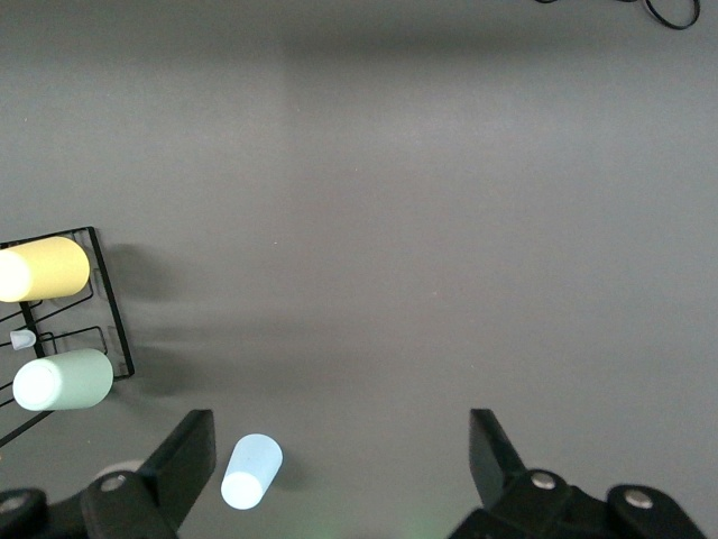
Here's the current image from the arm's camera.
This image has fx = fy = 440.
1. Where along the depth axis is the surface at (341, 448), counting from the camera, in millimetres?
around 664 millimetres
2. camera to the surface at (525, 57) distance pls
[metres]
around 0.550 metres
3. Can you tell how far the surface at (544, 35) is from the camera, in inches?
around 21.4 inches
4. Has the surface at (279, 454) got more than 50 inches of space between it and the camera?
nope
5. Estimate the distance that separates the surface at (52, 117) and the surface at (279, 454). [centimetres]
around 57.3 centimetres
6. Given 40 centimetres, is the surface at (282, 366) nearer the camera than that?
nope
